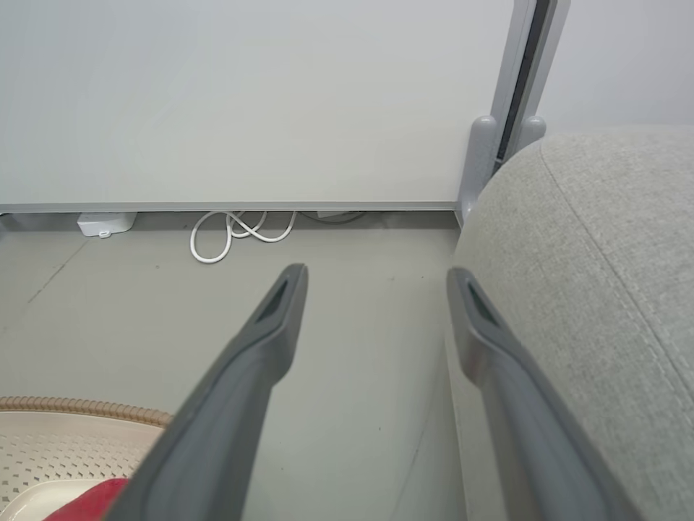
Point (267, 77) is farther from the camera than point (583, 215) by 32.3 centimeters.
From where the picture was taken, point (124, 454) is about 36.1 centimeters away.
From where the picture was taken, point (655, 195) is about 17.8 centimeters away.
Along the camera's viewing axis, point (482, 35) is 45.8 centimeters out.
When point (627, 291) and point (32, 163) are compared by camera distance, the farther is point (32, 163).
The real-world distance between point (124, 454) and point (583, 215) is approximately 45.0 centimeters.
